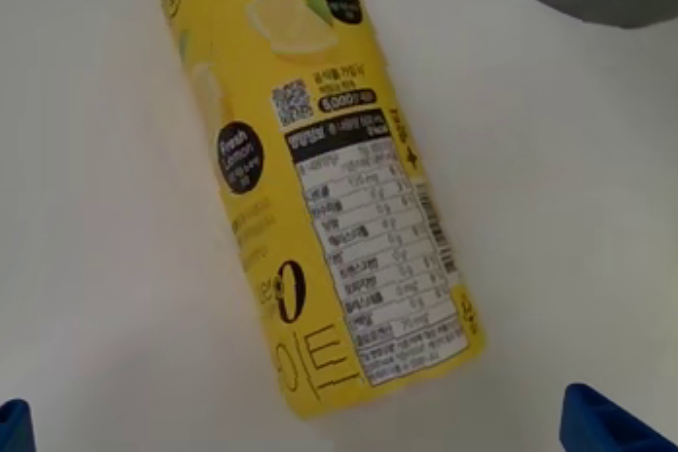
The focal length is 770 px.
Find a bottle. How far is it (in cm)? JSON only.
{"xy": [341, 244], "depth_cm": 21.0}
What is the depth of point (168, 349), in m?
0.25
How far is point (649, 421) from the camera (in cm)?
28.5
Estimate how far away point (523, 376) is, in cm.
27.7
